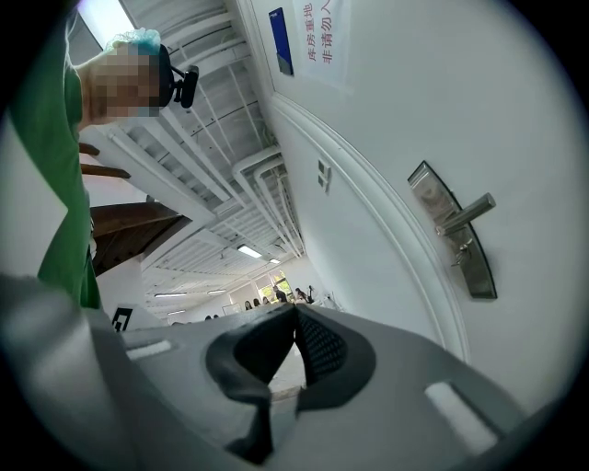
Prompt: How far is the surface at (363, 191) from where the picture was taken?
A: 87 centimetres
B: 43 centimetres
C: 178 centimetres
Response: B

Prompt: How far is the surface at (214, 188) from where the picture was taken?
A: 127 centimetres
B: 61 centimetres
Response: A

Prompt: How far is the surface at (246, 194) from where the picture was taken?
A: 308 centimetres
B: 164 centimetres
Response: B

Prompt: How far is the surface at (400, 234) from where the picture was taken?
A: 17 centimetres
B: 74 centimetres
C: 35 centimetres
D: 154 centimetres
Response: C

